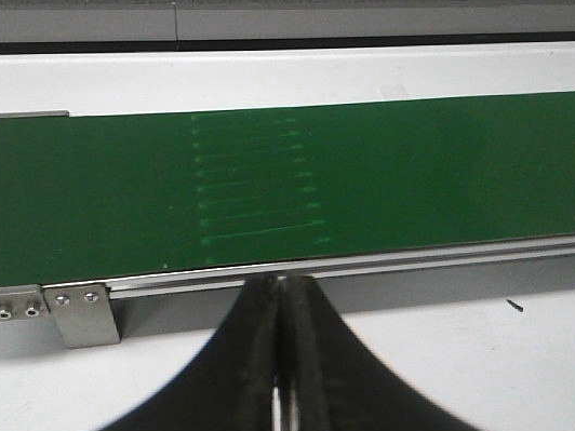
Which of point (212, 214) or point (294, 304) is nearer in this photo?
point (294, 304)

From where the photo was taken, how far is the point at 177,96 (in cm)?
54.0

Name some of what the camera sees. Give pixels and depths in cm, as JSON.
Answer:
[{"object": "belt", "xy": [278, 182], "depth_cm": 37.6}]

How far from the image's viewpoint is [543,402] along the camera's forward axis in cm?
36.4

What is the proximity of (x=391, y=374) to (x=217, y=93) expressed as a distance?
0.505 m

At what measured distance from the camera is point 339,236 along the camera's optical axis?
348 millimetres

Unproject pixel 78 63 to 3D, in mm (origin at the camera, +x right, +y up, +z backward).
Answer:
(-223, 163, -562)

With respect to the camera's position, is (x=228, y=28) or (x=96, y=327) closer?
(x=96, y=327)

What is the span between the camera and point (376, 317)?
0.396m

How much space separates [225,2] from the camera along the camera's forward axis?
55.4cm

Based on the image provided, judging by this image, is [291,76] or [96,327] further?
[291,76]

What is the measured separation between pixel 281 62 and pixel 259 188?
277mm

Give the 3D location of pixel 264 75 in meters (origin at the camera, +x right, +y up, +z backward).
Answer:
(-0.026, 0.154, -0.579)

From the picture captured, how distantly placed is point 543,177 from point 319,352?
1.221 ft

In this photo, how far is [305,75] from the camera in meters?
0.585

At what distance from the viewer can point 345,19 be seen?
24.04 inches

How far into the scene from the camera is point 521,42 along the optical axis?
674 mm

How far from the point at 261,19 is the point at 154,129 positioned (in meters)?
0.255
